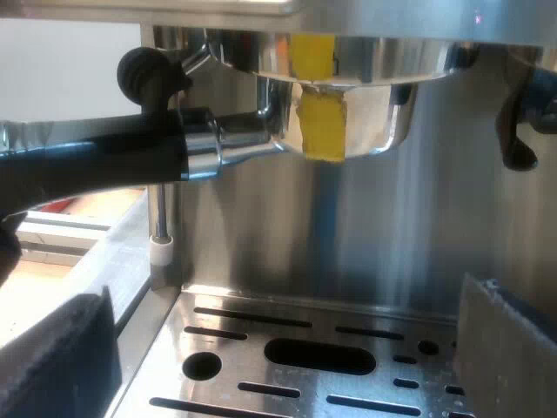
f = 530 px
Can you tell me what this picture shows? It shows a close-up of a shiny espresso machine with a black-handled portafilter under the group head, yellow markings on the metal, and a slotted drip tray below.
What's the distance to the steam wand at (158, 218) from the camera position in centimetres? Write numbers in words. Twenty-eight centimetres.
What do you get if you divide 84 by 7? Dividing 84 by 7 gives 12.
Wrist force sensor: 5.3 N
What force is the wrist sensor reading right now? The wrist sensor is reading 5.3 N.
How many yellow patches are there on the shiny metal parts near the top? Two yellow patches.
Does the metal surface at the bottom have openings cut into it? Yes, it does.
